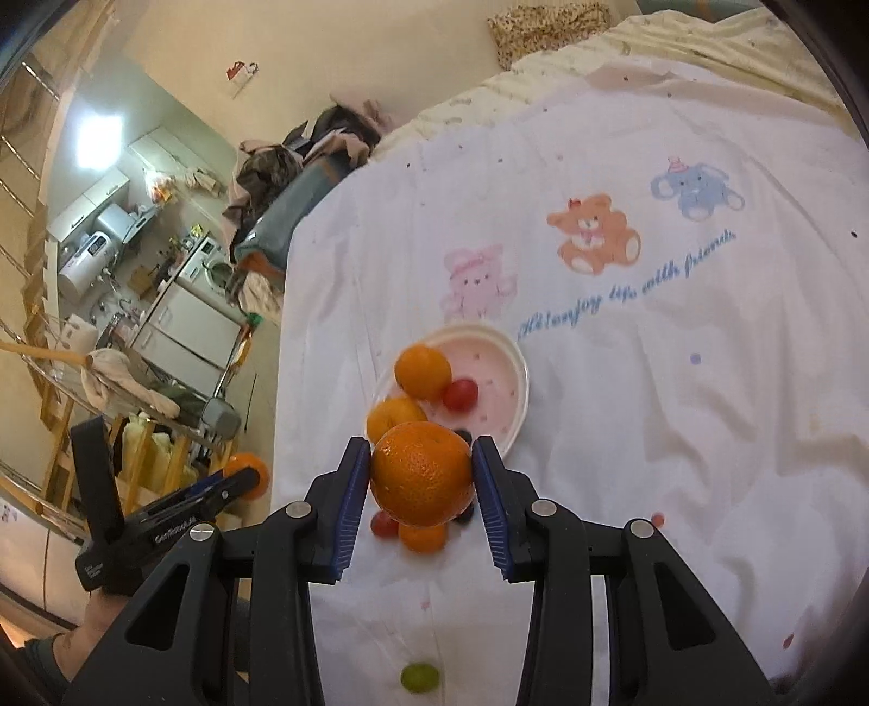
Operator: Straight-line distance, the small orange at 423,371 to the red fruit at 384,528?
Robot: 161 millimetres.
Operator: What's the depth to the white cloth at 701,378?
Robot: 197 millimetres.
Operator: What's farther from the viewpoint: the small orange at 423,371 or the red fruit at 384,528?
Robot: The small orange.
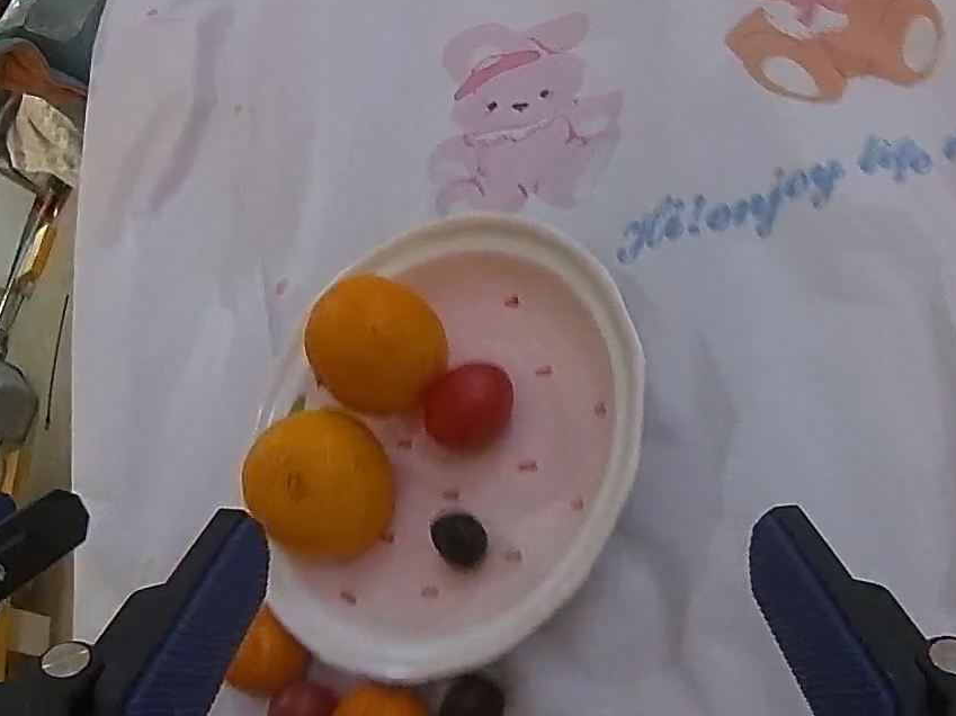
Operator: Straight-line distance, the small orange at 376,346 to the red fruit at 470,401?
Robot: 43 millimetres.
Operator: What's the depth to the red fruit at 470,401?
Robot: 267 millimetres.
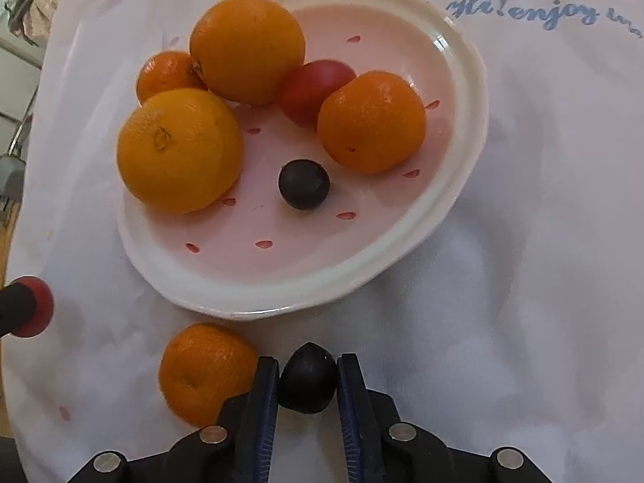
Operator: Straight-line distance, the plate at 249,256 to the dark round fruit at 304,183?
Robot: 42 millimetres.
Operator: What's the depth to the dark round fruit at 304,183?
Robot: 145 millimetres.
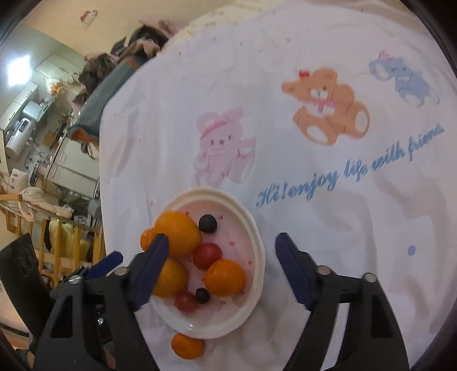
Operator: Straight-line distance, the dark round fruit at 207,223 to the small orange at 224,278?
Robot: 78 millimetres.
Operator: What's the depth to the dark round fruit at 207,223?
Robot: 220 millimetres.
